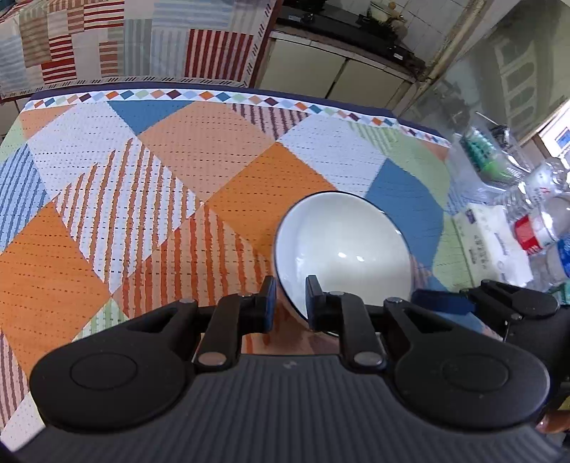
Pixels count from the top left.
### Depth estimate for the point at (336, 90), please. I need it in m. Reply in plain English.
Roughly 1.127 m from the viewpoint.

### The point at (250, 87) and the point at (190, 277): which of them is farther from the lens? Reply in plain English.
That's the point at (250, 87).

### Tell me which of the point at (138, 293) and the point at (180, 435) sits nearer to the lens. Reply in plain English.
The point at (180, 435) sits closer.

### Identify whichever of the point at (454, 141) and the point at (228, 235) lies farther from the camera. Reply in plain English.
I think the point at (454, 141).

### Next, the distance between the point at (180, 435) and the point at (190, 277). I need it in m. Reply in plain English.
About 0.180 m apart.

